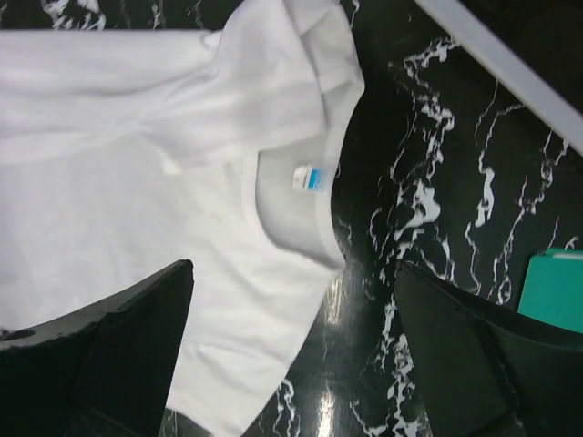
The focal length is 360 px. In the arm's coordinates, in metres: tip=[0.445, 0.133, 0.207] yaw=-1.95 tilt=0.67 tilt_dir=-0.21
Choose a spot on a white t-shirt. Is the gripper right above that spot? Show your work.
White t-shirt: pixel (155, 149)
Where the gripper would land: (320, 198)
Error right in the picture ≈ -0.160 m
Error up in the picture ≈ 0.047 m
Picture right, in the arm's axes = (cos(yaw), sin(yaw)) = (cos(-1.95), sin(-1.95)) = (-0.370, -0.929)
Picture up, in the arm's axes = (-sin(yaw), cos(yaw)) = (0.929, -0.370)
Move = error right · picture right + error up · picture up = -0.160 · (-0.370, -0.929) + 0.047 · (0.929, -0.370) = (0.103, 0.131) m
New position = tip + move = (0.445, 0.133) + (0.103, 0.131) = (0.548, 0.264) m
Length of the move = √(0.103² + 0.131²) = 0.167 m
Lined up (within 0.02 m)? 0.167 ≥ 0.02, so no
